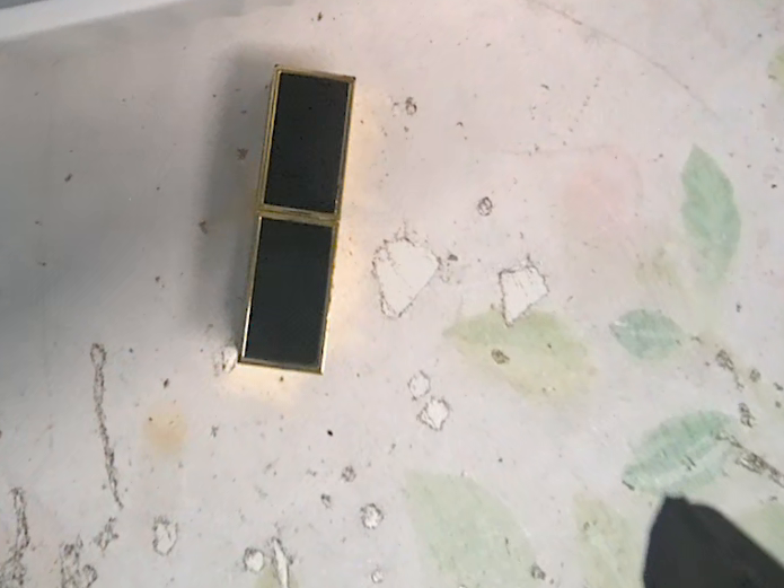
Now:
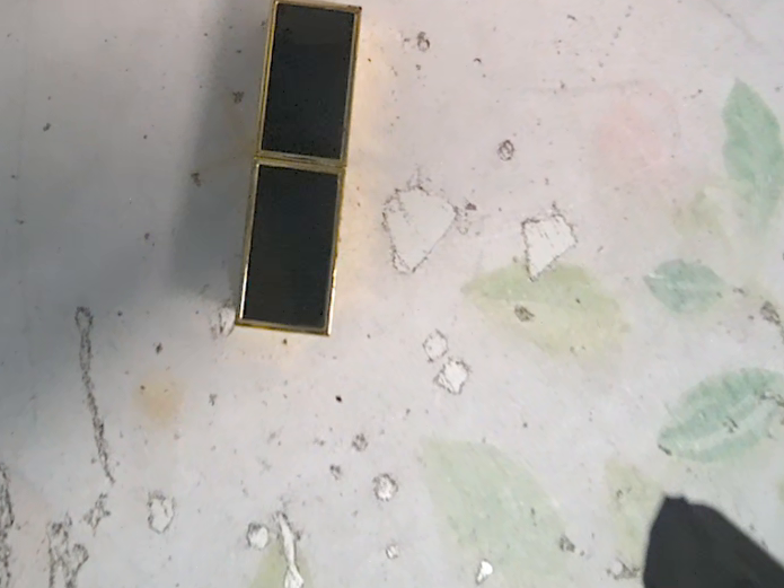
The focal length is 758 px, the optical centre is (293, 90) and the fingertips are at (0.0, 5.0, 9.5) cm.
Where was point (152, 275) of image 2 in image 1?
[161, 315]
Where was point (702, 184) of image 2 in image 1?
[662, 240]
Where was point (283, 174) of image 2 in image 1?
[283, 226]
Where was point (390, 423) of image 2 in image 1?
[377, 456]
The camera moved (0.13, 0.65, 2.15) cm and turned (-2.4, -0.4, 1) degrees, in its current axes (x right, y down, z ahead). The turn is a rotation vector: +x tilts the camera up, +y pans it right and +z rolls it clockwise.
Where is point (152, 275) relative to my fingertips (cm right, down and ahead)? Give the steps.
Match in image 1: (161, 315)
Lens distortion: small, but non-square pixels can throw off triangulation
Depth ≈ 19.7 cm
Right of the camera ≈ -3.6 cm
Down from the camera ≈ 4.5 cm
From the fingertips = (right, down, depth) − fingertips = (-3.6, 4.5, 19.7) − (0.0, 5.0, 9.5) = (-3.6, -0.5, 10.2) cm
Between the fingers? no
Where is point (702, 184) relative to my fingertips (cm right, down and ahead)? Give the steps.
Match in image 1: (662, 240)
Lens distortion: small
Corrected for the turn = (662, 240) rotated by (2.4, 0.4, -1) degrees = (668, 201)
Parallax in x = 668 − 702 = -34 px
Pixels from centre = 668 − 293 = 375 px
Depth = (focal length × move right − pixels from centre × move ahead) ÷ parallax = (758 × 0.13 − 375 × 2.15) ÷ (-34) = (98.54 − 806.25) ÷ (-34) = -707.71 ÷ (-34) = 20.8 cm
Right of the camera ≈ 11.2 cm
Down from the camera ≈ 2.4 cm
From the fingertips = (right, down, depth) − fingertips = (11.2, 2.4, 20.8) − (0.0, 5.0, 9.5) = (11.2, -2.6, 11.3) cm
Between the fingers? no
